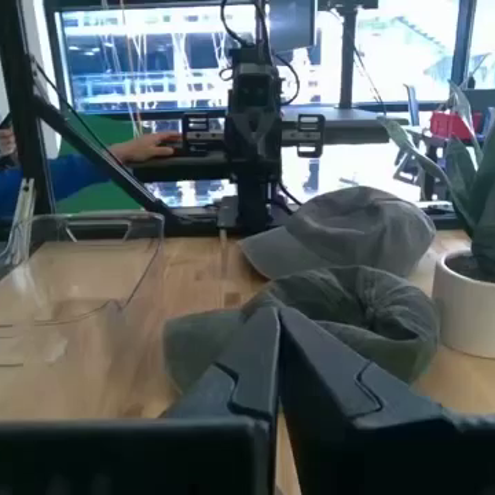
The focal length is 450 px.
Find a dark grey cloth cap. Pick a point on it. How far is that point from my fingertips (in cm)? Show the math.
Where the fingertips would meet: at (282, 324), depth ≈ 10.9 cm
Dark grey cloth cap: at (362, 227), depth ≈ 58.6 cm
Ahead = object depth - fingertip depth = 58.6 - 10.9 = 47.7 cm
Right of the fingertips ≈ 15.1 cm
Down from the fingertips ≈ -4.6 cm
Straight-line distance = sqrt(ahead^2 + right^2 + down^2) = sqrt(47.7^2 + 15.1^2 + (-4.6)^2) = 50.2 cm
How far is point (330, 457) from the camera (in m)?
0.067
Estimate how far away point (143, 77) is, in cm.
322.6
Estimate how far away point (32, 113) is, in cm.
69.3
